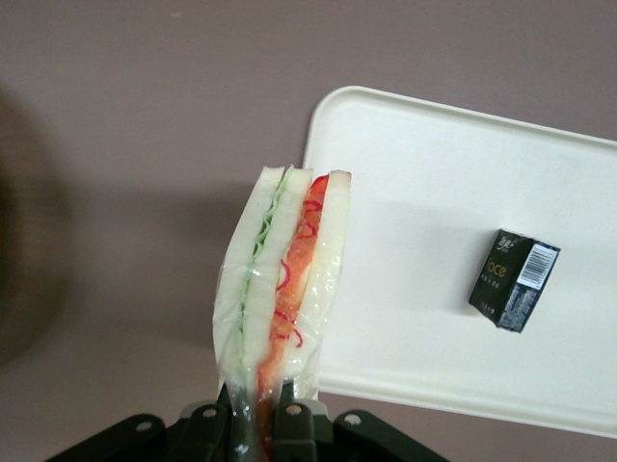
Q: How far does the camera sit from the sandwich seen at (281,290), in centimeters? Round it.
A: 17 cm
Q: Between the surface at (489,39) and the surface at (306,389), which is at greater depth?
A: The surface at (489,39)
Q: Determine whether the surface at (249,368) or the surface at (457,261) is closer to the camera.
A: The surface at (249,368)
